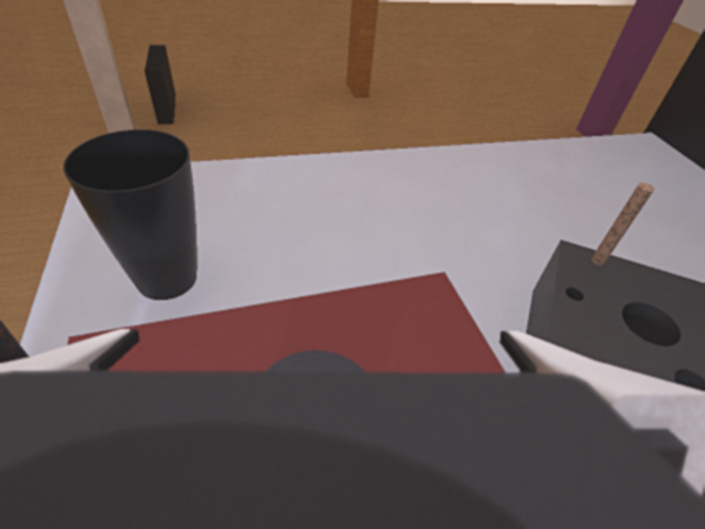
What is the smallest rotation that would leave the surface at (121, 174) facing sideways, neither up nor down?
5 deg.
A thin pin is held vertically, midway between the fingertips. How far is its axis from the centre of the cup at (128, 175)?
20.3 cm.
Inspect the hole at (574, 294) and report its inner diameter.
1.2 cm.
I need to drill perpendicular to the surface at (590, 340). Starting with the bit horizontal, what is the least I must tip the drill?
90 deg.
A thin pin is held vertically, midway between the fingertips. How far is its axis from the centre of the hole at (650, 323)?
22.5 cm.
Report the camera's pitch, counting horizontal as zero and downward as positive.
45 deg.
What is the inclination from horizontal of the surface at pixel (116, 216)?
85 deg.
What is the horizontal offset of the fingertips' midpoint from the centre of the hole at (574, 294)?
19.9 cm.
